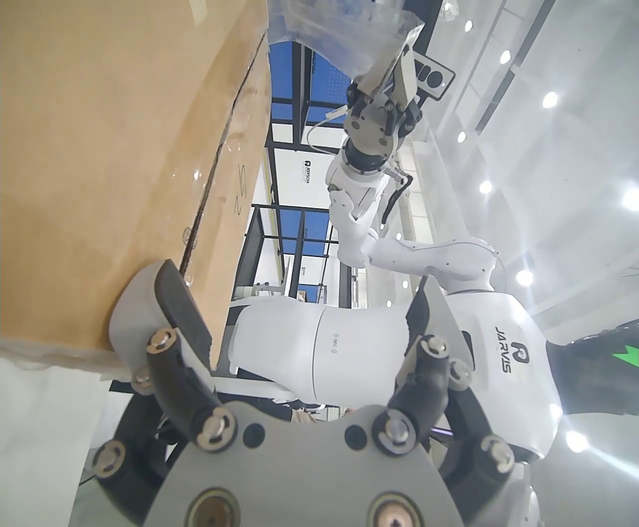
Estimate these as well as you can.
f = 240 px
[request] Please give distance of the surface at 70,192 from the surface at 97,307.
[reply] Around 3.7 centimetres, point to point.
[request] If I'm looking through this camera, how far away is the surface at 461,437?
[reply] The surface at 461,437 sits about 6.8 centimetres away.
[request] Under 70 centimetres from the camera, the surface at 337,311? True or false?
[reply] True
